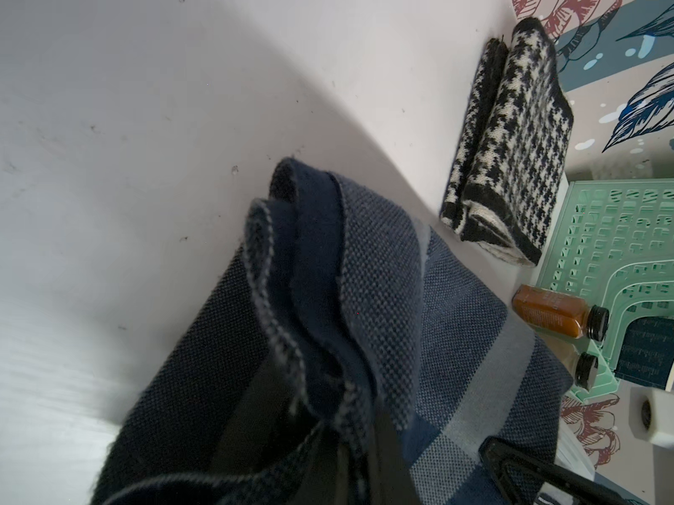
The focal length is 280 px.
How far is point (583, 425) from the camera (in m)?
0.676
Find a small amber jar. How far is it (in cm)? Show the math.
Pixel: (560, 312)
Edge pixels: (554, 331), (565, 294)
Span in the image = √((565 − 554)² + (331 − 294)²) = 39 px
Actual span ≈ 5.1 cm
Depth = focal length × actual span / span in the image = 280 × 5.1 / 39 = 36.6 cm
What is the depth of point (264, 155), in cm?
18.0
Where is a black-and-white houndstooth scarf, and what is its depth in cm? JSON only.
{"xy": [512, 148], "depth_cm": 28.0}
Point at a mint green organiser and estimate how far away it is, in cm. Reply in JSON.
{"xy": [658, 246], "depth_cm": 40.4}
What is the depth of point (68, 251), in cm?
13.2
